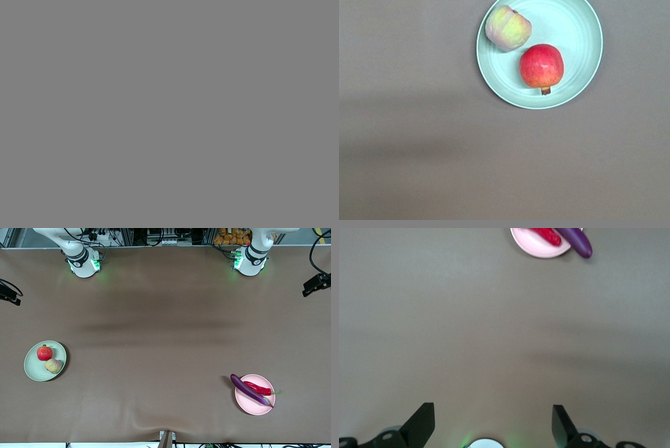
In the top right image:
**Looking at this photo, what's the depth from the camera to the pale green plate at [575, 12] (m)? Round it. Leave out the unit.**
0.54

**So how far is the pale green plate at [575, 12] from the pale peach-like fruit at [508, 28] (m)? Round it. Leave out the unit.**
0.13

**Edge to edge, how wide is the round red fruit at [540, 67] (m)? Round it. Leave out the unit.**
0.08

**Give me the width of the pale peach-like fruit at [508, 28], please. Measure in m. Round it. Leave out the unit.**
0.08

